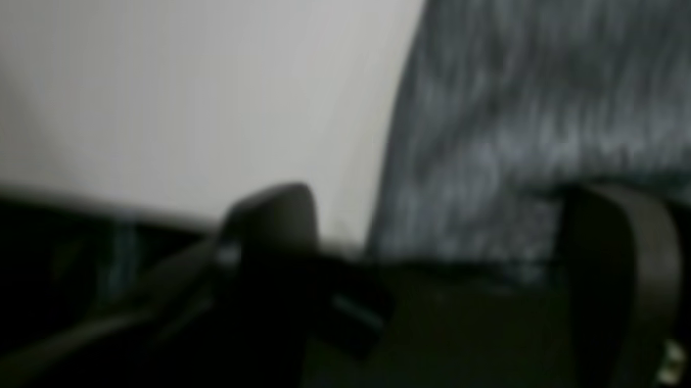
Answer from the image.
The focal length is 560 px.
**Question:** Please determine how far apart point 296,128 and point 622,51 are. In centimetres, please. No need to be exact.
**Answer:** 7 cm.

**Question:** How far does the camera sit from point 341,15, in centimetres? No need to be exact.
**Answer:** 12 cm.

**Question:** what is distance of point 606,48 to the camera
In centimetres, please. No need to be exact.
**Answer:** 11 cm.

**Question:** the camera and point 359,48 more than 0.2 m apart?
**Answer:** No.

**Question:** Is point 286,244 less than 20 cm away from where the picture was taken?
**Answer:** Yes.

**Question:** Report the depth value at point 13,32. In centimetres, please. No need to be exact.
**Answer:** 14 cm.

